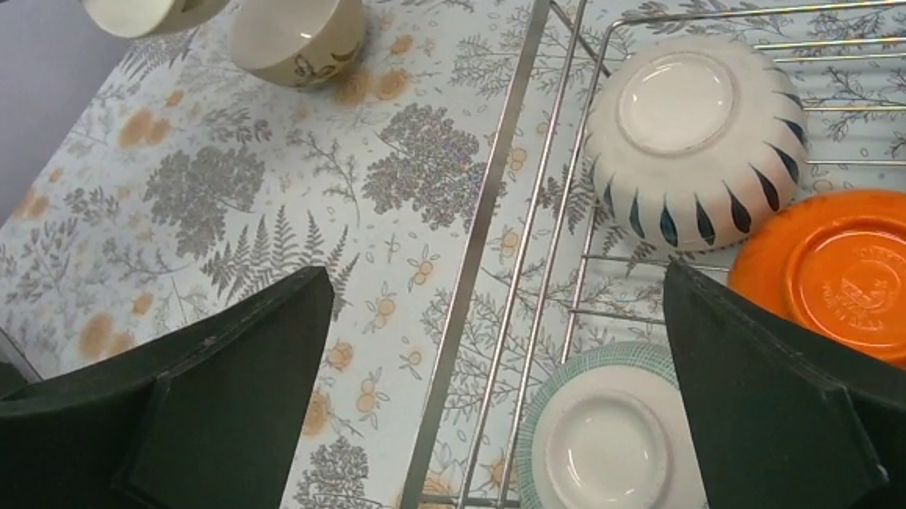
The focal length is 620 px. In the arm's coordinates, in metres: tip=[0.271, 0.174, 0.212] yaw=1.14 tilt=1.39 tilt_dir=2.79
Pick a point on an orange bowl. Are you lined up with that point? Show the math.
Orange bowl: pixel (884, 273)
Spot straight below the gripper: (625, 381)
Offset right in the image: about 0.099 m
Offset up in the image: about 0.027 m
Image right, in the arm's axes = (cos(yaw), sin(yaw)) = (cos(1.14), sin(1.14)) = (0.418, 0.909)
Image up, in the arm's axes = (-sin(yaw), cos(yaw)) = (-0.909, 0.418)
Move = offset right * image right + offset up * image up = 0.099 * (0.418, 0.909) + 0.027 * (-0.909, 0.418) = (0.017, 0.101) m
Goal = tip + move = (0.271, 0.174) + (0.017, 0.101) = (0.288, 0.275) m
Distance to move = sqrt(0.017^2 + 0.101^2) = 0.102 m
Lined up (within 0.02 m)? 0.102 >= 0.02, so no
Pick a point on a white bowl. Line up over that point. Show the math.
White bowl: pixel (697, 124)
Spot straight below the gripper: (625, 381)
Offset right in the image: about 0.046 m
Offset up in the image: about 0.107 m
Image right, in the arm's axes = (cos(yaw), sin(yaw)) = (cos(1.14), sin(1.14)) = (0.418, 0.909)
Image up, in the arm's axes = (-sin(yaw), cos(yaw)) = (-0.909, 0.418)
Move = offset right * image right + offset up * image up = 0.046 * (0.418, 0.909) + 0.107 * (-0.909, 0.418) = (-0.078, 0.087) m
Goal = tip + move = (0.271, 0.174) + (-0.078, 0.087) = (0.193, 0.261) m
Distance to move = sqrt((-0.078)^2 + 0.087^2) = 0.117 m
Lined up before the move (within 0.02 m)? 0.117 >= 0.02, so no
